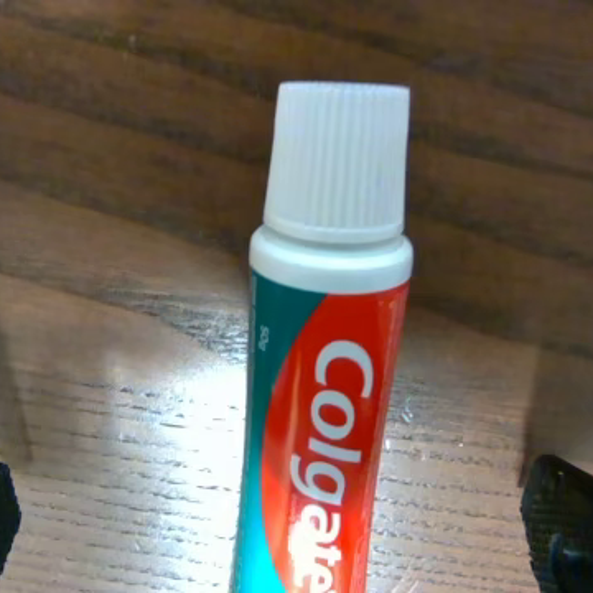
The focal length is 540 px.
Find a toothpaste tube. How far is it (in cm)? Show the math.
Pixel: (330, 256)
Edges: (251, 334), (397, 342)
Size in the image = sqrt((397 - 251)**2 + (342 - 334)**2) = 146 px
Physical size ~ 1.9 cm
Depth = focal length * physical size / size in the image = 540 * 1.9 / 146 = 7.0 cm
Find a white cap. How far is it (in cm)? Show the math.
Pixel: (341, 121)
Edges: (332, 243), (341, 83)
Size in the image = sqrt((341 - 332)**2 + (243 - 83)**2) = 160 px
Physical size ~ 1.8 cm
Depth = focal length * physical size / size in the image = 540 * 1.8 / 160 = 6.1 cm
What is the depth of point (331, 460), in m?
0.073
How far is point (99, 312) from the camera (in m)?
0.090
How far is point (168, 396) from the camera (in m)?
0.096
